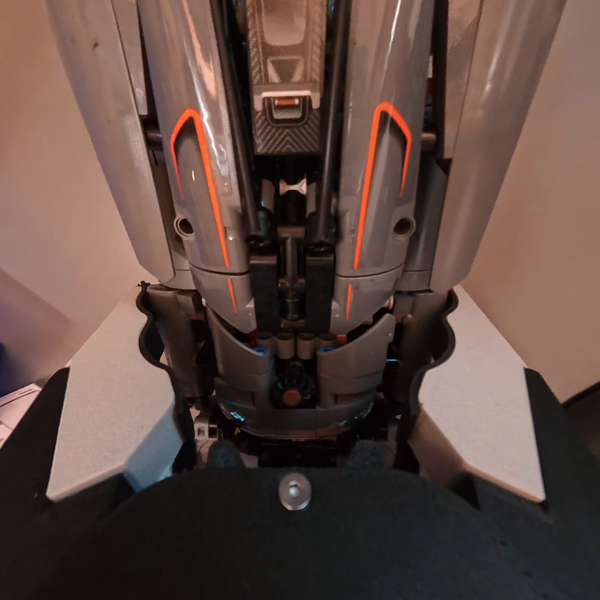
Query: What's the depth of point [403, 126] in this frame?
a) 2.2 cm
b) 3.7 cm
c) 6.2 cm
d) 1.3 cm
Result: c) 6.2 cm
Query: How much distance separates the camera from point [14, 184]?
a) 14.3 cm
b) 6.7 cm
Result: a) 14.3 cm
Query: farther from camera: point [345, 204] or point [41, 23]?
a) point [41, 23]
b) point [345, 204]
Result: a) point [41, 23]
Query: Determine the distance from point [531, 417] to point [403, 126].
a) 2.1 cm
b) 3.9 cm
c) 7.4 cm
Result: c) 7.4 cm
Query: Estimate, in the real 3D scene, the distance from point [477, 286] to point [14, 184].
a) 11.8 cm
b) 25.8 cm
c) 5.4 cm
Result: b) 25.8 cm
